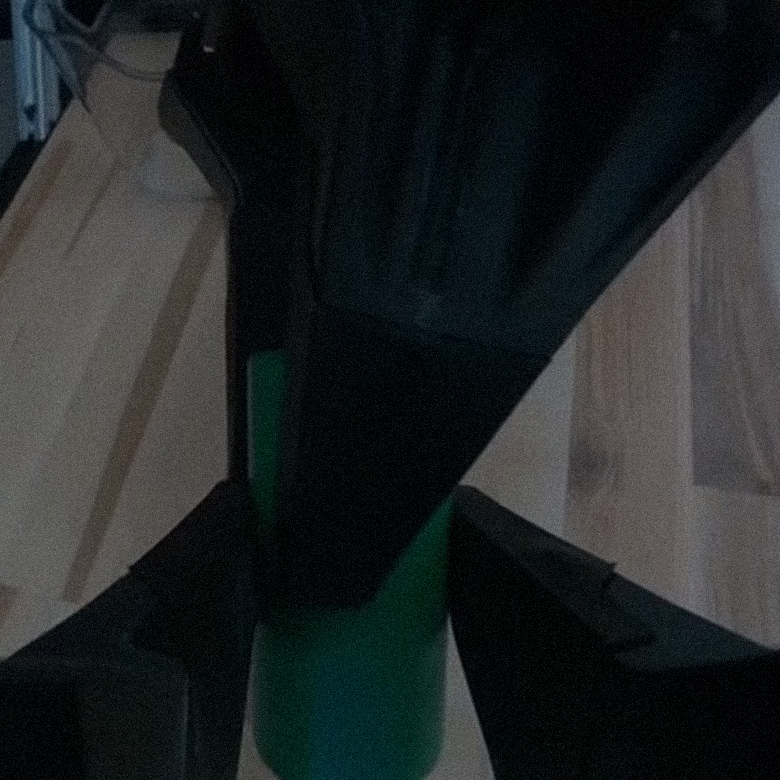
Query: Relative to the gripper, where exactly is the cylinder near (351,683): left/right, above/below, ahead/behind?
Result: 0.2 centimetres left, 1.3 centimetres down and 2.2 centimetres back.
